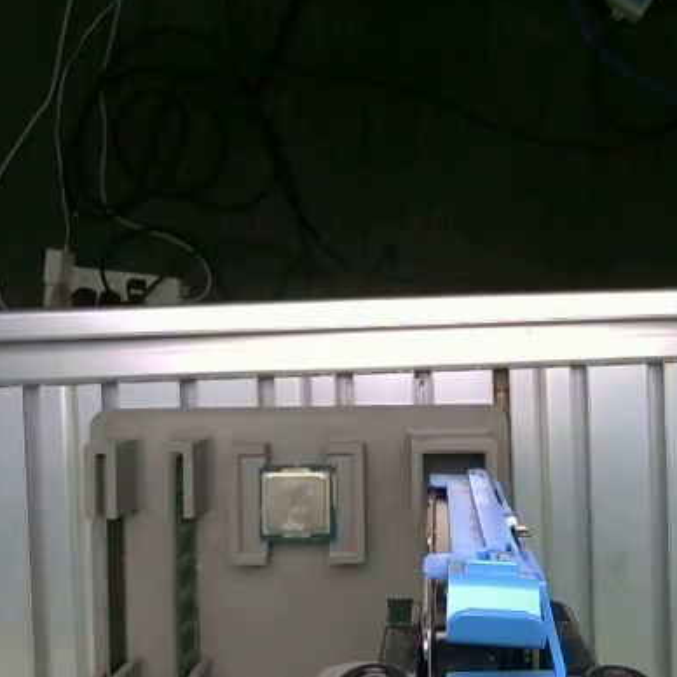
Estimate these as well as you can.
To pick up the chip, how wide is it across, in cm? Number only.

3.5

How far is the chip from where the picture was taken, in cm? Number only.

33.1

